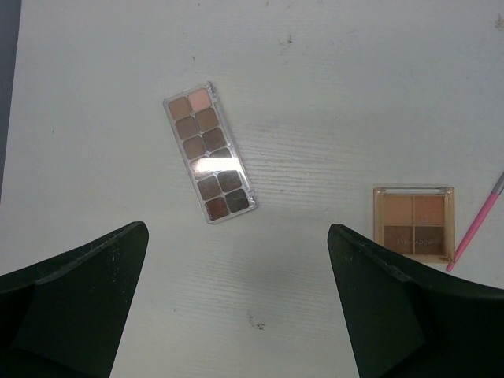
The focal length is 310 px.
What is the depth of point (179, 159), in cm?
30.1
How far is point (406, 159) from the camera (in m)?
0.279
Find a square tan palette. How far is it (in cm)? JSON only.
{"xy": [413, 216], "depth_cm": 27.2}
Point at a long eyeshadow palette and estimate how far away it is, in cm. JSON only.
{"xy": [210, 157], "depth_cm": 29.5}
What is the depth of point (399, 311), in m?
0.080
